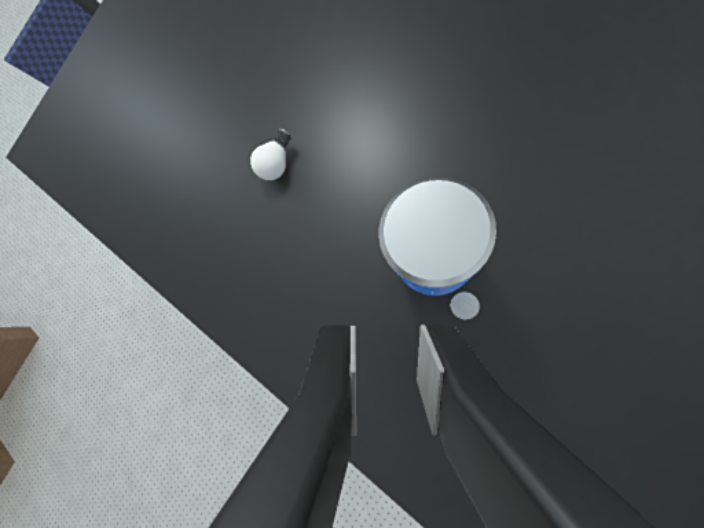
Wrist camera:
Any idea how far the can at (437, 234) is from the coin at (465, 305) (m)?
0.119 m
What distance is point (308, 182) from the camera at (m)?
0.348 m
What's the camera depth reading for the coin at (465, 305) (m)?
0.283 m
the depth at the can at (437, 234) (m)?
0.193 m
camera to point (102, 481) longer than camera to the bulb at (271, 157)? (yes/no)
yes
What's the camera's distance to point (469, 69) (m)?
0.319 m
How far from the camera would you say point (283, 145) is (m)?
0.339 m
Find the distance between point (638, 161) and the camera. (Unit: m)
0.266 m
